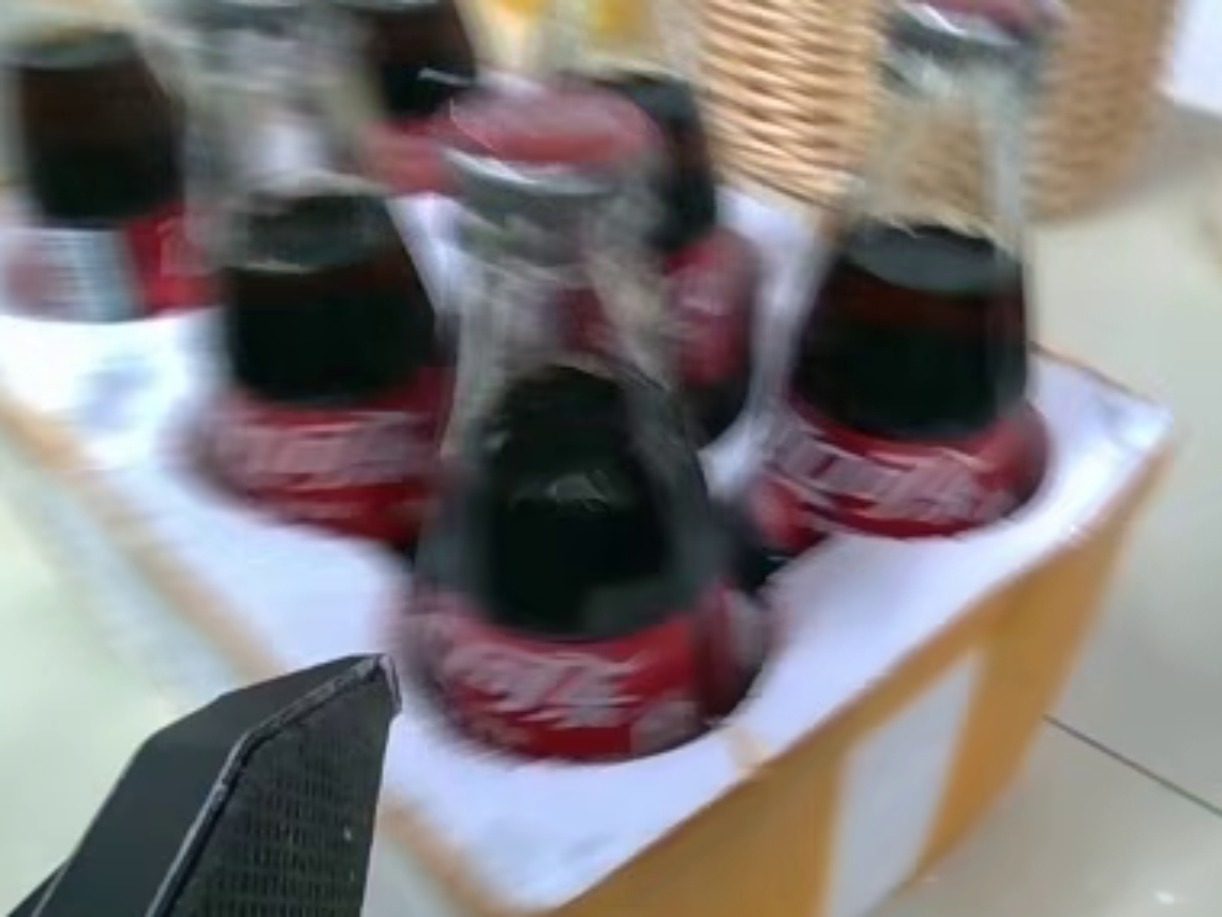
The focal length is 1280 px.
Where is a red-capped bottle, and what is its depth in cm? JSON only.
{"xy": [583, 625], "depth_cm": 19.4}
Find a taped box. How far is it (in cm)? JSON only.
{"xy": [612, 915], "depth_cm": 19.2}
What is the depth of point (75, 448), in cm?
24.9
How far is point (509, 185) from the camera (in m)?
0.16
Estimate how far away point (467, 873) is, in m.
0.18
